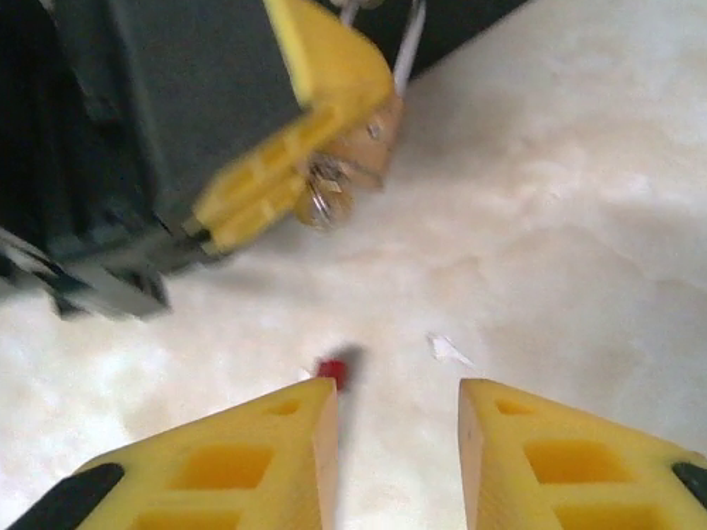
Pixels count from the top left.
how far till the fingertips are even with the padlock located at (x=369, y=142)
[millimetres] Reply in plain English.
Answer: Looking down the gripper's axis, the fingertips are behind the padlock located at (x=369, y=142) by 64 millimetres.
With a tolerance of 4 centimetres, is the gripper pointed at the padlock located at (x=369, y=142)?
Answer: yes
